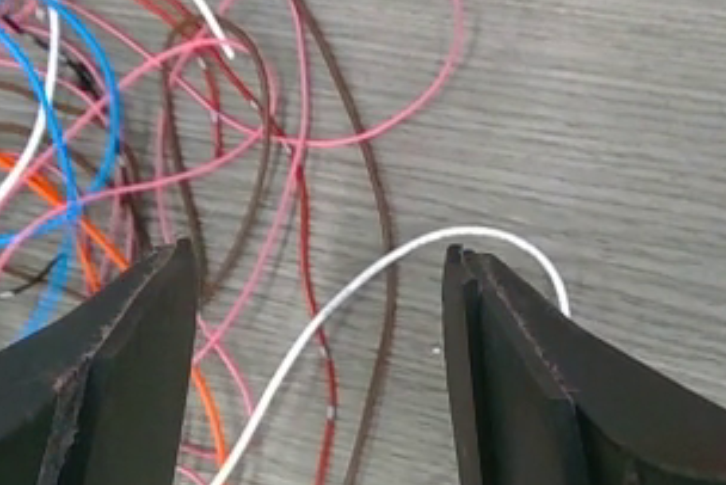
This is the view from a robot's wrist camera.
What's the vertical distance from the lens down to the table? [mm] 227 mm
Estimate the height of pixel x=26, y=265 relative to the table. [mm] 0 mm
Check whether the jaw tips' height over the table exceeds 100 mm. No
